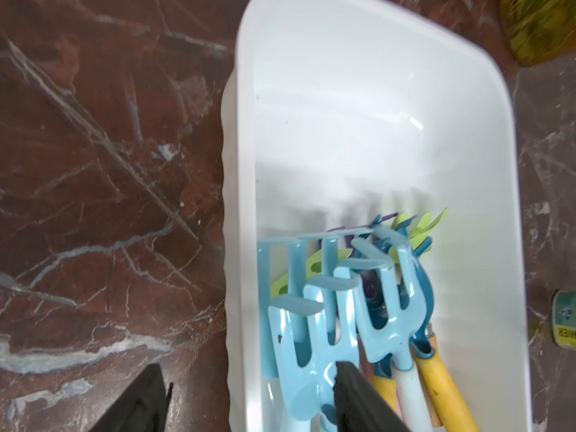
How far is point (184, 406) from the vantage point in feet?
0.535

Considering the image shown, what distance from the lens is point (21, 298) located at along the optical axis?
0.397 ft

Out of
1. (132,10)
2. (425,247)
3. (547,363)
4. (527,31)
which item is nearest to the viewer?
(132,10)

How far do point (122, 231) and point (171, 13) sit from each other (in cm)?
13.7

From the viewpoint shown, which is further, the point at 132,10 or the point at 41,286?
the point at 132,10

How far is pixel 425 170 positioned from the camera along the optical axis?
0.303m

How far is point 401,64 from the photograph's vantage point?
0.769ft

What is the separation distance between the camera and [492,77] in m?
0.248

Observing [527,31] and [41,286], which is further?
[527,31]

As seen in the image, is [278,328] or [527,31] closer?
[278,328]

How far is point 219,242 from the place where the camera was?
0.182m

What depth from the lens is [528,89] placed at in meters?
0.466

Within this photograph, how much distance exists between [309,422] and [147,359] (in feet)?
0.340

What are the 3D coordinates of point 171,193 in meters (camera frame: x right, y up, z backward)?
(-0.075, 0.014, -0.166)

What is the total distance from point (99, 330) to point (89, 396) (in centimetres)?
3.3

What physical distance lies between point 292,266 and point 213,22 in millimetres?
166

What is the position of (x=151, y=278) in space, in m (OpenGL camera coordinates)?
(-0.084, -0.036, -0.157)

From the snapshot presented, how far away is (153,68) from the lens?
164mm

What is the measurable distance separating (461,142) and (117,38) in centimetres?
30.1

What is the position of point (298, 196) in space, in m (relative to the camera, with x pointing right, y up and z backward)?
(0.006, 0.014, -0.217)

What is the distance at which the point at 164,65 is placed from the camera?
6.62 inches

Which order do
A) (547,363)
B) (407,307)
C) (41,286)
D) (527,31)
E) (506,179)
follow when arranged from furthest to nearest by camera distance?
(547,363)
(527,31)
(506,179)
(407,307)
(41,286)

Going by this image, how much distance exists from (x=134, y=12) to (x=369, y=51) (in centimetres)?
16.1
